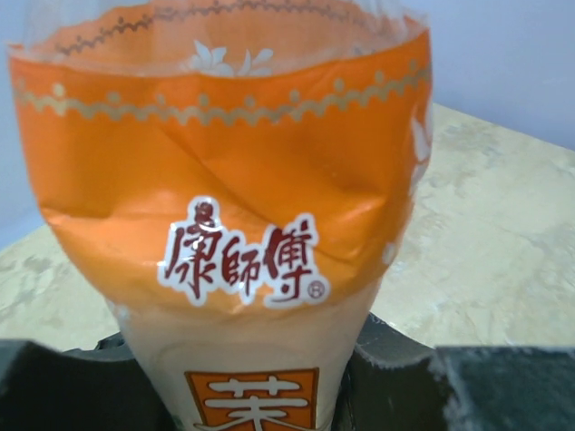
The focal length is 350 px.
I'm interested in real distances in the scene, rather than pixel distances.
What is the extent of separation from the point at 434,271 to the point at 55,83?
46.2cm

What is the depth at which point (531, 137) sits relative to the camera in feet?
1.942

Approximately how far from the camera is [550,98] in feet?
1.831

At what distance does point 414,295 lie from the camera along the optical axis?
42.4 cm

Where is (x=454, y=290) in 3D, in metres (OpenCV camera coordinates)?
(0.203, 0.091, 0.422)

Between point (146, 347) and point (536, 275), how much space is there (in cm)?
49.5

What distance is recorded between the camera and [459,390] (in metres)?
0.031

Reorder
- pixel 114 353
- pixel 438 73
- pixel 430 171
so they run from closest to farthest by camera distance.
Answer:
pixel 114 353 < pixel 430 171 < pixel 438 73

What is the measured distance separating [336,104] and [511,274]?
0.478 m

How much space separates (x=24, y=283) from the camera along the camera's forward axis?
50.4 centimetres

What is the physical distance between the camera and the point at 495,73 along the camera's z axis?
0.593m

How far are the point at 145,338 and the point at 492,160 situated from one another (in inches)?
24.90

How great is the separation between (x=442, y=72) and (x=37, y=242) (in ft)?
2.490

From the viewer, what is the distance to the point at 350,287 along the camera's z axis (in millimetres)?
50

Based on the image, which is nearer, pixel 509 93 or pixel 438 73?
pixel 509 93

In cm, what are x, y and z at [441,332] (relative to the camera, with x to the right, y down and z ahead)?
(17.3, 13.1, 39.1)

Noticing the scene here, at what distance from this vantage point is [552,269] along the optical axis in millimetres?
426

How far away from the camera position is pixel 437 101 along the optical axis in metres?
0.697

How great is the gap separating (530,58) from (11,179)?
0.834 metres

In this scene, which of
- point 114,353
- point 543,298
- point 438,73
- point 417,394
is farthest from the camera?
point 438,73

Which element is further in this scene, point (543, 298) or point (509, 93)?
point (509, 93)

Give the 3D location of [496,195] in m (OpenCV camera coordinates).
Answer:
(0.310, -0.029, 0.515)

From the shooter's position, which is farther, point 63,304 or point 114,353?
point 63,304
